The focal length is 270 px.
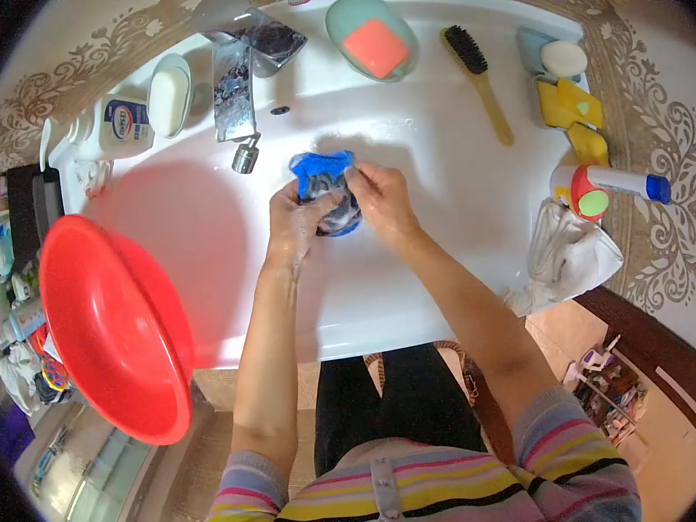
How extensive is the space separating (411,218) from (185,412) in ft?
1.26

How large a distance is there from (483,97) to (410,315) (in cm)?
34.0

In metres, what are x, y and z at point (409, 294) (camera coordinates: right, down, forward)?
(0.095, 0.053, 0.410)

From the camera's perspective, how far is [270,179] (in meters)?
0.45

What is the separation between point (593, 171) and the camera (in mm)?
229

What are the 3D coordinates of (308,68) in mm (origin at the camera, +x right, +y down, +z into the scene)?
(-53, -241, 271)

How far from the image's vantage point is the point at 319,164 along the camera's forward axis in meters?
0.33

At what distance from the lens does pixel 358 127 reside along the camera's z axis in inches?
16.45

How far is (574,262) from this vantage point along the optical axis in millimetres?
249

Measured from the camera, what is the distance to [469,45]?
23.6 centimetres

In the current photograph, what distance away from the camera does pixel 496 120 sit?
29.5cm

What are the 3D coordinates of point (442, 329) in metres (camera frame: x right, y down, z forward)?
(0.143, 0.106, 0.382)

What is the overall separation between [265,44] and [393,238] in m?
0.24

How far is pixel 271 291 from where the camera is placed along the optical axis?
291 millimetres

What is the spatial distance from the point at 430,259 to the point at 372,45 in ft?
0.83

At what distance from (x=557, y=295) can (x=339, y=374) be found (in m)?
0.56

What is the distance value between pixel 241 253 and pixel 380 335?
302 mm

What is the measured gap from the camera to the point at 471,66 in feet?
0.84
